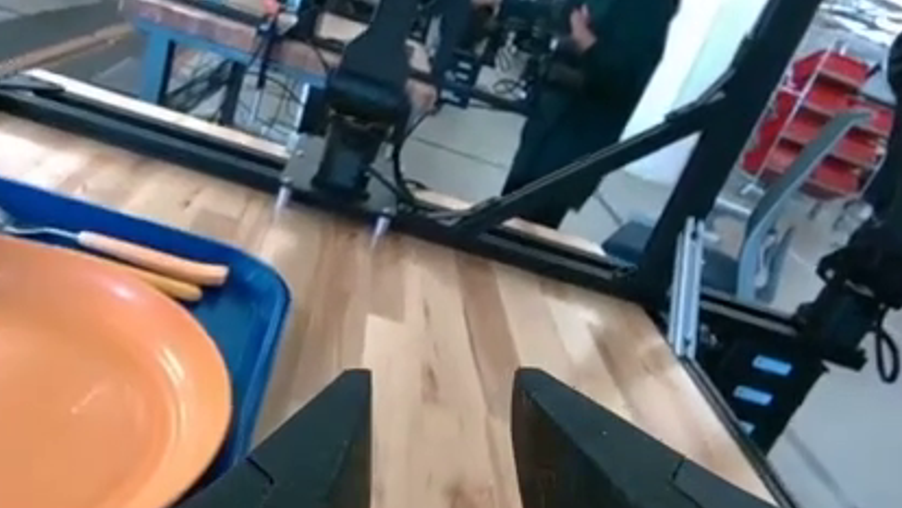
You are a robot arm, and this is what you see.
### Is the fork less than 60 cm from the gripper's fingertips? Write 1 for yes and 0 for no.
1

